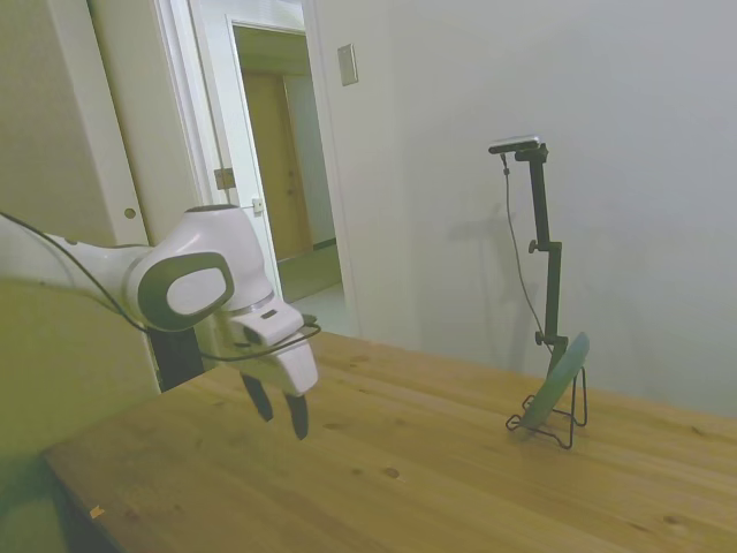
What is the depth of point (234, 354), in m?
0.68
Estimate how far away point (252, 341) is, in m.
0.59
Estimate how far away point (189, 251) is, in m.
0.53
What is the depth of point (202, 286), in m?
0.53
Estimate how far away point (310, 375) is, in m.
0.60
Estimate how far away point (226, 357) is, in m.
0.71
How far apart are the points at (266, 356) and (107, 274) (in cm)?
22.3
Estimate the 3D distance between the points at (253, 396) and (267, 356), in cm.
13.5
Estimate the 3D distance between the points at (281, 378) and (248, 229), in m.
0.20
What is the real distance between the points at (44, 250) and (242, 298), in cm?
22.3
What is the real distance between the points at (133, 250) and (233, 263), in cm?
13.6
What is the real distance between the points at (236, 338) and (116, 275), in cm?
16.3
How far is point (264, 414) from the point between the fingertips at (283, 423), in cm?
4.1
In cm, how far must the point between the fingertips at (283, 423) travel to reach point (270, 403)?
4.4
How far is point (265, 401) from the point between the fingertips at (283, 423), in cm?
4.8
